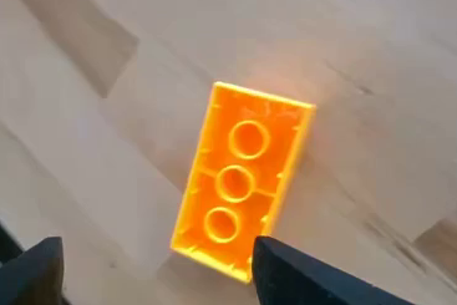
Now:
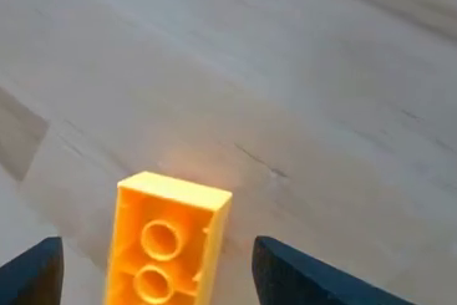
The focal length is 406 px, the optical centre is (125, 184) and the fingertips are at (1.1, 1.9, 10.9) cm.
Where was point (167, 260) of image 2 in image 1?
[252, 159]
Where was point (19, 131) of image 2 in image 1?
[108, 48]
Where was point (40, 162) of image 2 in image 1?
[126, 78]
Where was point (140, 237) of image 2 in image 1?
[228, 136]
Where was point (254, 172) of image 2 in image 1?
[341, 88]
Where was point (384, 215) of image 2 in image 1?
out of view
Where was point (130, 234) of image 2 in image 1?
[217, 134]
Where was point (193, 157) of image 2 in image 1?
[282, 72]
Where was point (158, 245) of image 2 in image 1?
[245, 145]
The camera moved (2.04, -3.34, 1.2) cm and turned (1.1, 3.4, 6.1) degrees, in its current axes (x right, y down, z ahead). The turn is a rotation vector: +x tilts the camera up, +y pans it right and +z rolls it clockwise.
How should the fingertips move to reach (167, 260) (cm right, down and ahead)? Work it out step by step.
In image 1: (252, 159)
Lens distortion: small
Without the rotation = (252, 159) rotated by (-1.1, -3.4, -6.1) degrees = (223, 155)
Disparity in y = 155 − 260 = -105 px
Pixels from centre = 155 − 184 = -29 px
Depth = (focal length × move down − pixels from centre × move ahead) ÷ disparity = (406 × (-3.34) − (-29) × 1.2) ÷ (-105) = (-1356.04 − (-34.8)) ÷ (-105) = -1321.24 ÷ (-105) = 12.6 cm
Right of the camera = (x − centre x) × depth ÷ focal length = (167 − 125) × 12.6 ÷ 406 = 1.3 cm
Down from the camera = (y − centre y) × depth ÷ focal length = (260 − 184) × 12.6 ÷ 406 = 2.4 cm
From the fingertips = (right, down, depth) − fingertips = (1.3, 2.4, 12.6) − (1.1, 1.9, 10.9) = (0.2, 0.5, 1.7) cm
If I closed now, would that point be between the fingertips? maybe
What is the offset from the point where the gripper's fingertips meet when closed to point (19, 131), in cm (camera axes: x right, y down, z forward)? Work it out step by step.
In image 1: (108, 48)
Lens distortion: small
Without the rotation = (108, 48) rotated by (-1.1, -3.4, -6.1) degrees = (70, 60)
Disparity in y = 60 − 131 = -71 px
Pixels from centre = 60 − 184 = -124 px
Depth = (focal length × move down − pixels from centre × move ahead) ÷ disparity = (406 × (-3.34) − (-124) × 1.2) ÷ (-71) = (-1356.04 − (-148.8)) ÷ (-71) = -1207.24 ÷ (-71) = 17.0 cm
Right of the camera = (x − centre x) × depth ÷ focal length = (19 − 125) × 17.0 ÷ 406 = -4.4 cm
Down from the camera = (y − centre y) × depth ÷ focal length = (131 − 184) × 17.0 ÷ 406 = -2.2 cm
From the fingertips = (right, down, depth) − fingertips = (-4.4, -2.2, 17.0) − (1.1, 1.9, 10.9) = (-5.5, -4.1, 6.1) cm
If I closed now, would that point be between the fingertips? no
